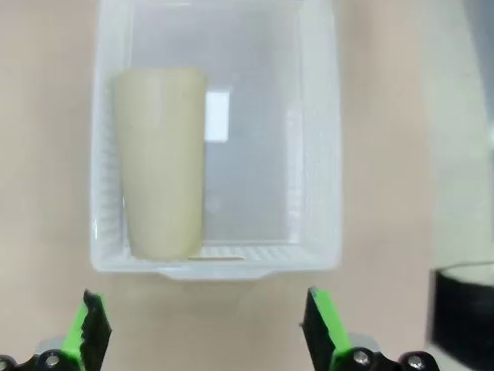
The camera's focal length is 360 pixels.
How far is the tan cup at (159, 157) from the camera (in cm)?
30.0
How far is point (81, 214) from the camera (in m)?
0.366
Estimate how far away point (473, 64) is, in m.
1.366
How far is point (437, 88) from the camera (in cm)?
134.0
